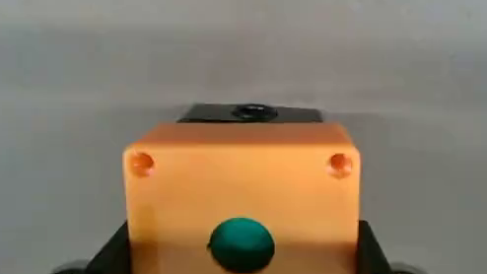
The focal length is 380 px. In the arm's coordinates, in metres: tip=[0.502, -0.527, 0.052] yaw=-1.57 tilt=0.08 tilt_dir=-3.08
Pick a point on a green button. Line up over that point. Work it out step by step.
Green button: pixel (240, 244)
Where the gripper would land: (249, 229)
Offset right in the picture ≈ -0.002 m
Offset up in the picture ≈ 0.008 m, ignoring height (the point only appears below the landing spot because of the viewpoint)
Picture right, in the arm's axes = (cos(yaw), sin(yaw)) = (cos(-1.57), sin(-1.57)) = (0.001, -1.000)
Picture up, in the arm's axes = (-sin(yaw), cos(yaw)) = (1.000, 0.001)
Move = offset right × picture right + offset up × picture up = -0.002 × (0.001, -1.000) + 0.008 × (1.000, 0.001) = (0.008, 0.002) m
Target = tip + move = (0.502, -0.527) + (0.008, 0.002) = (0.510, -0.525) m
Length of the move = √(0.008² + 0.002²) = 0.008 m
Already lined up (within 0.02 m)? 0.008 < 0.02, so yes
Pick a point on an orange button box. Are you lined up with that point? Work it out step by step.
Orange button box: pixel (242, 188)
Where the gripper would land: (249, 229)
Offset right in the picture ≈ -0.001 m
Offset up in the picture ≈ 0.029 m
Picture right, in the arm's axes = (cos(yaw), sin(yaw)) = (cos(-1.57), sin(-1.57)) = (0.001, -1.000)
Picture up, in the arm's axes = (-sin(yaw), cos(yaw)) = (1.000, 0.001)
Move = offset right × picture right + offset up × picture up = -0.001 × (0.001, -1.000) + 0.029 × (1.000, 0.001) = (0.029, 0.001) m
Target = tip + move = (0.502, -0.527) + (0.029, 0.001) = (0.531, -0.526) m
Length of the move = √(0.029² + 0.001²) = 0.029 m
Lined up (within 0.02 m)? 0.029 ≥ 0.02, so no
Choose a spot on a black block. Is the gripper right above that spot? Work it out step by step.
Black block: pixel (249, 113)
Where the gripper would land: (249, 229)
Offset right in the picture ≈ -0.002 m
Offset up in the picture ≈ 0.039 m
Picture right, in the arm's axes = (cos(yaw), sin(yaw)) = (cos(-1.57), sin(-1.57)) = (0.001, -1.000)
Picture up, in the arm's axes = (-sin(yaw), cos(yaw)) = (1.000, 0.001)
Move = offset right × picture right + offset up × picture up = -0.002 × (0.001, -1.000) + 0.039 × (1.000, 0.001) = (0.039, 0.002) m
Target = tip + move = (0.502, -0.527) + (0.039, 0.002) = (0.541, -0.525) m
Length of the move = √(0.039² + 0.002²) = 0.039 m
Lined up (within 0.02 m)? 0.039 ≥ 0.02, so no
